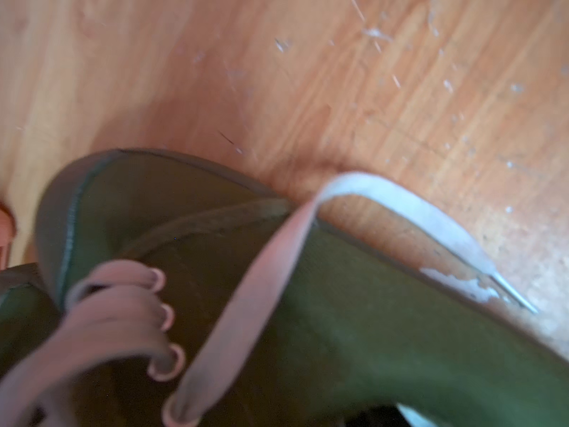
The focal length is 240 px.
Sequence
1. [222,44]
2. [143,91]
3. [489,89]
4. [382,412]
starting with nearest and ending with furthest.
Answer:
1. [382,412]
2. [489,89]
3. [222,44]
4. [143,91]

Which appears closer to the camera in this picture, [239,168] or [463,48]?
[463,48]

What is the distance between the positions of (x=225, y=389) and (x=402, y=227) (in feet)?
0.278

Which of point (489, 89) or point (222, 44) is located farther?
point (222, 44)

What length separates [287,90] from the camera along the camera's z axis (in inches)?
4.48

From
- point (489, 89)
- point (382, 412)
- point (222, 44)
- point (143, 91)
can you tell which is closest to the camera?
point (382, 412)

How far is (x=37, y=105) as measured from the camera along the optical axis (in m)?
0.182

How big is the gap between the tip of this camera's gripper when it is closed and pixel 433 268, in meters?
0.064

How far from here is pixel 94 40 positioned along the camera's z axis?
157mm

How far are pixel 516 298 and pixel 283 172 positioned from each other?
0.105 m

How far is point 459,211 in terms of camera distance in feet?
0.306

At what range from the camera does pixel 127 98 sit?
0.150m

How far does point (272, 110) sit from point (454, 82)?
7.7 centimetres

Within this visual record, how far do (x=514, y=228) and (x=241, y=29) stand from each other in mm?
146

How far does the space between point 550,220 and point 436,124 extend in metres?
0.051

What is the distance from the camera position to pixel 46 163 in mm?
184

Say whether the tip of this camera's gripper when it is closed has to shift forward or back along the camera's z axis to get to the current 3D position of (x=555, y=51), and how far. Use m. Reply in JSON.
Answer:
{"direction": "back", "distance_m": 0.018}

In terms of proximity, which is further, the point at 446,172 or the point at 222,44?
the point at 222,44

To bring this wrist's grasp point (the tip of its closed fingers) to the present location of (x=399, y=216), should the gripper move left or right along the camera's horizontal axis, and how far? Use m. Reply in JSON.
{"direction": "right", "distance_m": 0.046}

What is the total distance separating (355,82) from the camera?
0.103 m

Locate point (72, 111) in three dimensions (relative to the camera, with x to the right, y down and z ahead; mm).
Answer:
(-147, -66, 169)

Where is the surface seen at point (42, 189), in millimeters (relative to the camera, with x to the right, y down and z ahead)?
(-183, -17, 187)

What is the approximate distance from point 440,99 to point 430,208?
4.1 cm

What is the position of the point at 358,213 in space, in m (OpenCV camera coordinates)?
(0.034, 0.000, 0.107)

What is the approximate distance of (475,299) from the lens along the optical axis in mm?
94

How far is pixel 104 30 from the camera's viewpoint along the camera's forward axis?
0.152 metres

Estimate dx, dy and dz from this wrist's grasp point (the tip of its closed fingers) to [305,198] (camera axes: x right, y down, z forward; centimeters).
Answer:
(0.7, -5.5, 1.9)
